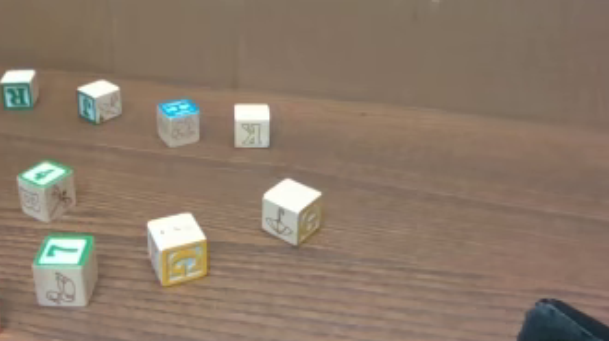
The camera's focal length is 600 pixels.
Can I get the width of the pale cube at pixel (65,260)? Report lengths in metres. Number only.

0.036

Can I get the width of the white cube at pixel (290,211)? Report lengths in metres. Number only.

0.042

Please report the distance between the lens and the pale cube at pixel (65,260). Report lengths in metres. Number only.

0.344

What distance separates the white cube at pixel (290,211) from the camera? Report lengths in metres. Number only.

0.395

